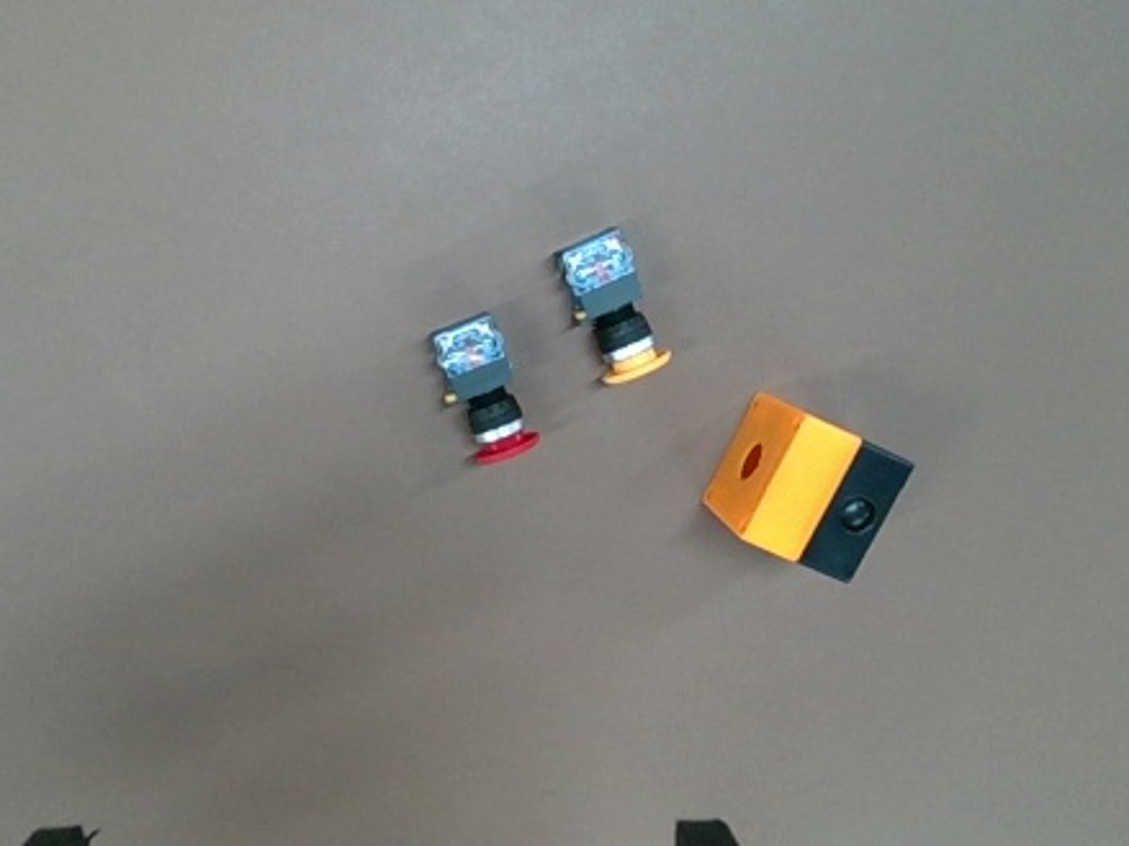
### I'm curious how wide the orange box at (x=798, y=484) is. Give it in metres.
Roughly 0.091 metres.

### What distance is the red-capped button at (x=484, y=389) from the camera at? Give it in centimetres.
Close to 53.0 centimetres.

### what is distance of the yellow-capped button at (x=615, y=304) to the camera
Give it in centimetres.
I'd say 52.3 centimetres.

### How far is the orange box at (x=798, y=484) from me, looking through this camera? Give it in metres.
0.502 metres or so.

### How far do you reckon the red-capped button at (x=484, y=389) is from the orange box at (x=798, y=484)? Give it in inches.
6.6 inches

